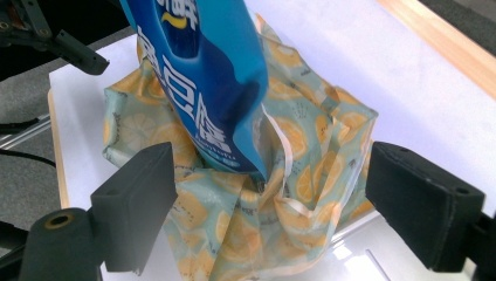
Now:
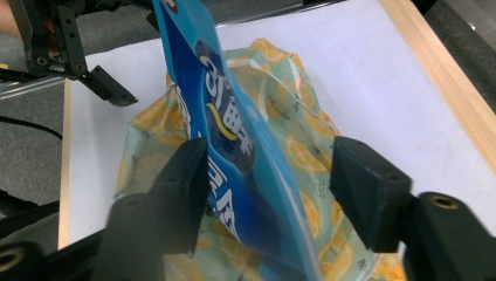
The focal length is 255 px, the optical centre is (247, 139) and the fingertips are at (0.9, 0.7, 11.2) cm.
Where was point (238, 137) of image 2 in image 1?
[187, 17]
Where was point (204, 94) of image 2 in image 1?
[157, 11]
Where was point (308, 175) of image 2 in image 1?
[285, 101]
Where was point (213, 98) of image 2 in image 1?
[164, 6]
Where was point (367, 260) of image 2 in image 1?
[357, 158]
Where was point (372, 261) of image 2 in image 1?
[361, 156]
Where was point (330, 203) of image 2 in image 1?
[312, 122]
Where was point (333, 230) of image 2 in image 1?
[322, 147]
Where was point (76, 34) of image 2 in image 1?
[35, 3]
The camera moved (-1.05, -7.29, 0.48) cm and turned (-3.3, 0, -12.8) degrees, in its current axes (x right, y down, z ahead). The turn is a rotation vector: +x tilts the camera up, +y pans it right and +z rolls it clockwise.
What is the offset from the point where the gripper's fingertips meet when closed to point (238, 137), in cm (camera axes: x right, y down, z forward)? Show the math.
Same point in image 1: (187, 17)
Lens distortion: small
Without the rotation = (187, 17) rotated by (3.3, 0, 12.8) degrees = (216, -12)
Parallax in y = -12 − 137 = -149 px
Pixels from centre = -12 − 139 = -151 px
Depth = (focal length × move down − pixels from centre × move ahead) ÷ parallax = (255 × (-7.29) − (-151) × 0.48) ÷ (-149) = (-1858.95 − (-72.48)) ÷ (-149) = -1786.47 ÷ (-149) = 12.0 cm
Right of the camera = (x − centre x) × depth ÷ focal length = (238 − 247) × 12.0 ÷ 255 = -0.4 cm
Down from the camera = (y − centre y) × depth ÷ focal length = (137 − 139) × 12.0 ÷ 255 = -0.1 cm
From the fingertips = (right, down, depth) − fingertips = (-0.4, -0.1, 12.0) − (0.9, 0.7, 11.2) = (-1.3, -0.8, 0.8) cm
Is that point where the fingertips would close? maybe
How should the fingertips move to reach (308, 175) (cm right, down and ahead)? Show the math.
Same point in image 1: (285, 101)
Lens distortion: small
Without the rotation = (285, 101) rotated by (3.3, 0, 12.8) degrees = (295, 95)
Parallax in y = 95 − 175 = -80 px
Pixels from centre = 95 − 139 = -44 px
Depth = (focal length × move down − pixels from centre × move ahead) ÷ parallax = (255 × (-7.29) − (-44) × 0.48) ÷ (-80) = (-1858.95 − (-21.12)) ÷ (-80) = -1837.83 ÷ (-80) = 23.0 cm
Right of the camera = (x − centre x) × depth ÷ focal length = (308 − 247) × 23.0 ÷ 255 = 5.5 cm
Down from the camera = (y − centre y) × depth ÷ focal length = (175 − 139) × 23.0 ÷ 255 = 3.2 cm
From the fingertips = (right, down, depth) − fingertips = (5.5, 3.2, 23.0) − (0.9, 0.7, 11.2) = (4.6, 2.5, 11.8) cm
Is that point where the fingertips would close? no
